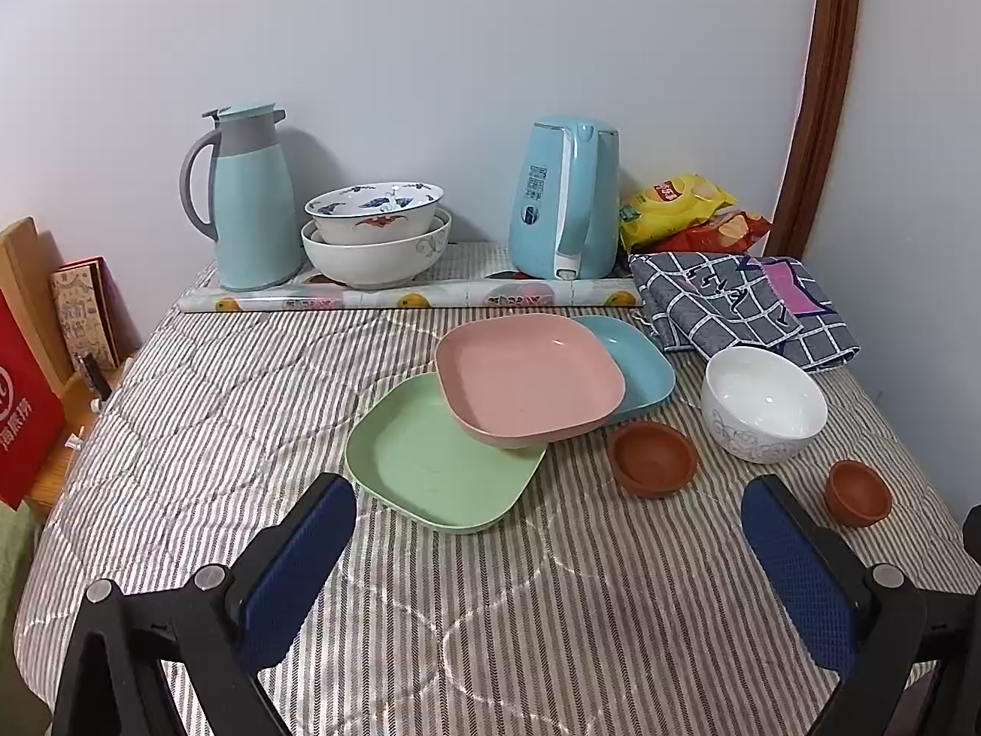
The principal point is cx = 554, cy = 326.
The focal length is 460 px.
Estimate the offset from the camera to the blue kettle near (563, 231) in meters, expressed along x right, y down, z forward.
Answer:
(0.015, -0.125, 0.497)
